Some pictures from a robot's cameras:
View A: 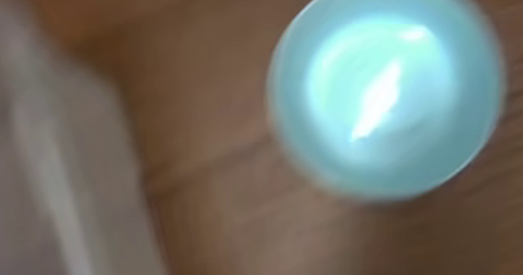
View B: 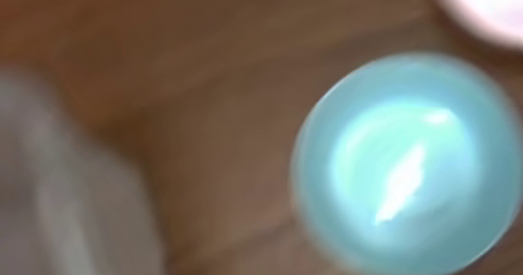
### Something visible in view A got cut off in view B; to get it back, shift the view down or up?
Down

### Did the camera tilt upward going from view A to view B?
Yes

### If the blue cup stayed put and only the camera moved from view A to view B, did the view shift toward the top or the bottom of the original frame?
The top

